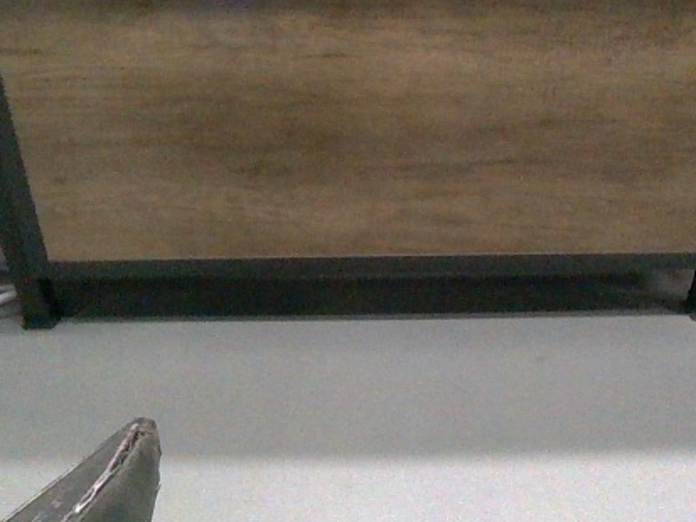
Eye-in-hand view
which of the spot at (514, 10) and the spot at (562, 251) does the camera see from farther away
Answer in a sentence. The farther one is the spot at (562, 251).
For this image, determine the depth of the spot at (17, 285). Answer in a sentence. It's roughly 102.2 cm from the lens.
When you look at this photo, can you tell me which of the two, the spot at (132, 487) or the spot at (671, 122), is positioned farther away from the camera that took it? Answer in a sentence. That's the spot at (671, 122).
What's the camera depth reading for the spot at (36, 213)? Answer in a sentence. The camera is 96.0 cm from the spot at (36, 213).
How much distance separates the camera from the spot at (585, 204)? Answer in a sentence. The spot at (585, 204) sits about 93.8 cm away.
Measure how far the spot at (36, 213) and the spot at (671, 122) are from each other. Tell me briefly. Looks like 87.8 cm.
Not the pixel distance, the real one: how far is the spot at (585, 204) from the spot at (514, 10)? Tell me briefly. Approximately 28.6 cm.
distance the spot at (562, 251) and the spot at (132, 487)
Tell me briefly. Roughly 95.1 cm.
